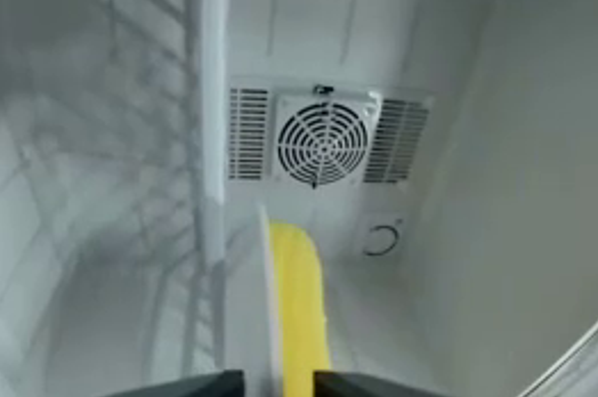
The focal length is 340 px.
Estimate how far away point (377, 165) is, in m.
0.322
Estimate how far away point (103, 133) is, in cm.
26.7
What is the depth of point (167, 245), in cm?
35.0
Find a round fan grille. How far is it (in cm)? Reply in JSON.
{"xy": [325, 138], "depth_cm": 28.9}
